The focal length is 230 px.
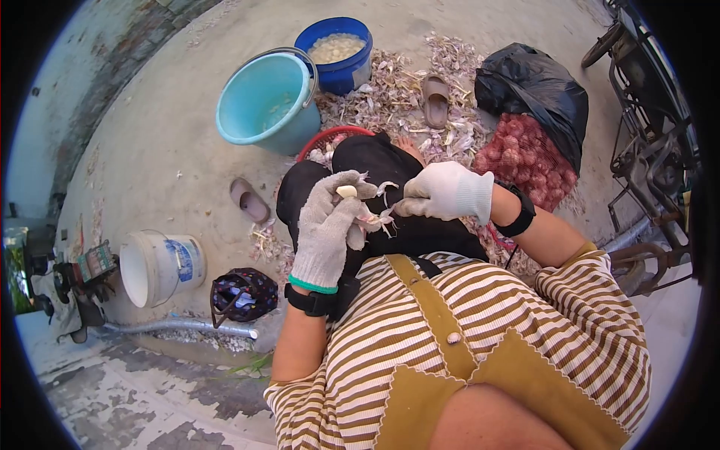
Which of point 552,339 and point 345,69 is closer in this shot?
point 552,339

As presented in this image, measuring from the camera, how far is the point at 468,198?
0.238 meters

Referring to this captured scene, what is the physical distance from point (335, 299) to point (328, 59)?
2.486ft

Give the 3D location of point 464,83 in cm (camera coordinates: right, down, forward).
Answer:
(44.4, -58.6, 72.3)

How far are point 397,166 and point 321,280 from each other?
0.834 feet

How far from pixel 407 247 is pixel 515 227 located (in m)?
0.177

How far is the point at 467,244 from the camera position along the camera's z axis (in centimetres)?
36.5

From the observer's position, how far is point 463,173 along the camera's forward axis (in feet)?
0.839

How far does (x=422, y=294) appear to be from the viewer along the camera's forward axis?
0.760 feet

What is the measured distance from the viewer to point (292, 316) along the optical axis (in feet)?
0.915

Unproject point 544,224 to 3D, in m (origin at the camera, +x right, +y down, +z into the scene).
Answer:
(0.229, -0.004, 0.210)

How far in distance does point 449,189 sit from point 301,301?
0.743 feet

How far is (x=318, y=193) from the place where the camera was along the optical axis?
0.866 ft

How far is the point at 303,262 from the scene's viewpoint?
26.7cm

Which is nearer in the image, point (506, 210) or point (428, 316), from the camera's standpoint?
point (428, 316)

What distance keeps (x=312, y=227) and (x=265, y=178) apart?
73.2cm

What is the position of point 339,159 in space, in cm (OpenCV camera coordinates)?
(-2.9, -12.9, 42.0)

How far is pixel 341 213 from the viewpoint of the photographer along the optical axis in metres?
0.264

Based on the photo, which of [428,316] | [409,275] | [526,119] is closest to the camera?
[428,316]

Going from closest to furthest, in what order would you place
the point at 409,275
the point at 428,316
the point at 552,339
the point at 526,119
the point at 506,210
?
the point at 552,339
the point at 428,316
the point at 506,210
the point at 409,275
the point at 526,119

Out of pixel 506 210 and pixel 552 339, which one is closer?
pixel 552 339

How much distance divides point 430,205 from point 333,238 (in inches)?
4.89

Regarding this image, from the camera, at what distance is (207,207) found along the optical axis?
0.892 meters
